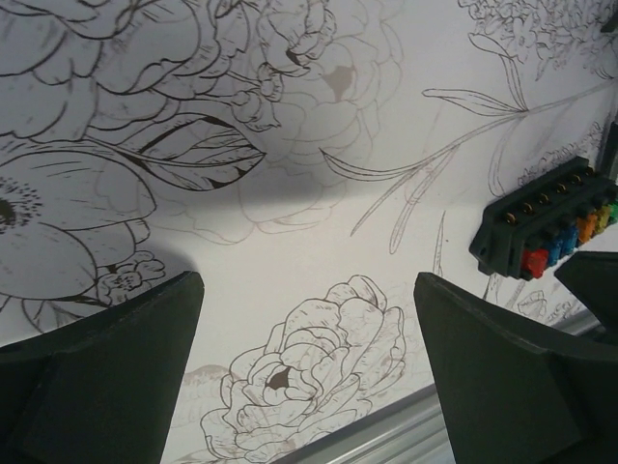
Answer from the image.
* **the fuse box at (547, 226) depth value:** 22.1 centimeters.
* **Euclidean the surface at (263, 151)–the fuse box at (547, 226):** 17.8 centimeters.
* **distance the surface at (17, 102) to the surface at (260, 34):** 7.4 centimeters.
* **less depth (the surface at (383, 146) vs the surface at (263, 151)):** The surface at (263, 151).
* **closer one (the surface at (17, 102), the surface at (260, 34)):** The surface at (17, 102).
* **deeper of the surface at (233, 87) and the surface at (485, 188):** The surface at (485, 188).
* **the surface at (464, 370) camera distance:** 10.0 centimeters.
